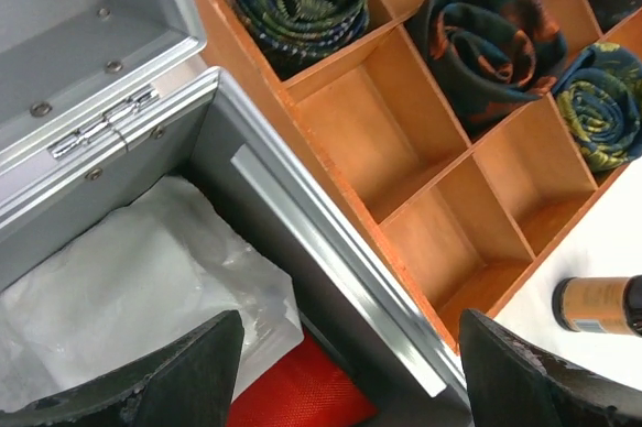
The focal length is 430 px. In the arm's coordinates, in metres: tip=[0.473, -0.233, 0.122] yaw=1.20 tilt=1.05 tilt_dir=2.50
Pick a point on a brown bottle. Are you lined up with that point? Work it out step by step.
Brown bottle: at (638, 305)
Spot straight below the gripper: (347, 318)
Offset right in the image ≈ 0.234 m
Offset up in the image ≈ 0.004 m
Image right, in the arm's axes = (cos(yaw), sin(yaw)) = (cos(1.20), sin(1.20)) = (0.362, 0.932)
Image up, in the arm's axes = (-sin(yaw), cos(yaw)) = (-0.932, 0.362)
Move = offset right · image right + offset up · image up = 0.234 · (0.362, 0.932) + 0.004 · (-0.932, 0.362) = (0.081, 0.220) m
Goal = tip + move = (0.473, -0.233) + (0.081, 0.220) = (0.554, -0.013) m
Length of the move = √(0.081² + 0.220²) = 0.234 m
Lined up (within 0.02 m)? 0.234 ≥ 0.02, so no
